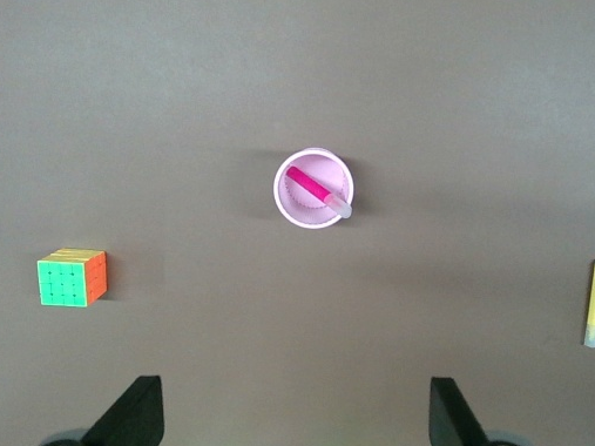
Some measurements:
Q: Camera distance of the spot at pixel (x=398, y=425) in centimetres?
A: 68.3
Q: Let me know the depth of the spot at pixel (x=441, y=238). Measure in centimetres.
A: 61.8
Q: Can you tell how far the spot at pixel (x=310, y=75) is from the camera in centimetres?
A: 58.1
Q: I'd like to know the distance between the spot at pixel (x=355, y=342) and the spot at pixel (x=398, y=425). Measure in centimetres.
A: 15.7
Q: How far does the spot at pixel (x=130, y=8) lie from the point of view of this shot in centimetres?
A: 57.6
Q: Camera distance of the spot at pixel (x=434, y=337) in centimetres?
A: 64.9
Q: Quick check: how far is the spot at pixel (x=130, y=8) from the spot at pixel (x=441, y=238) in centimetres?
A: 49.7
